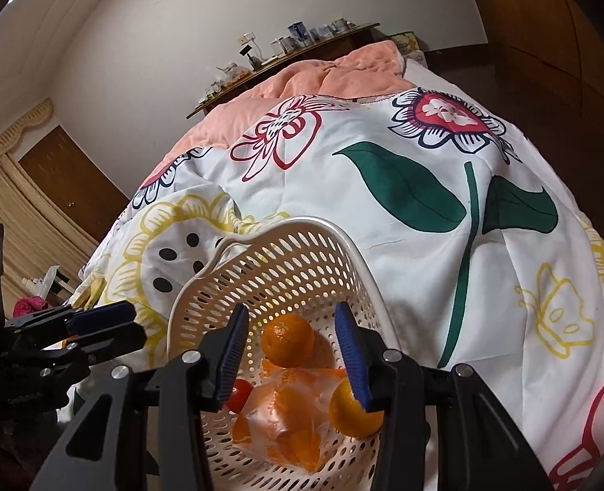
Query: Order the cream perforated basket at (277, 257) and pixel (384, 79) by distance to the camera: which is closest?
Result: It's the cream perforated basket at (277, 257).
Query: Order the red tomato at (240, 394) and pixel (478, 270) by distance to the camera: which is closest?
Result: It's pixel (478, 270).
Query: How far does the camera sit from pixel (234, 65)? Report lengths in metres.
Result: I'd estimate 2.037 metres.
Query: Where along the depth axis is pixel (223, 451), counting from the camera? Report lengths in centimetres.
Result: Pixel (223, 451) sits about 13.7 centimetres away.
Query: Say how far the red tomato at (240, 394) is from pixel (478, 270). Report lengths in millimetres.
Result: Close to 198 millimetres.
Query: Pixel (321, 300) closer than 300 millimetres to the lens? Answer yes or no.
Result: Yes.
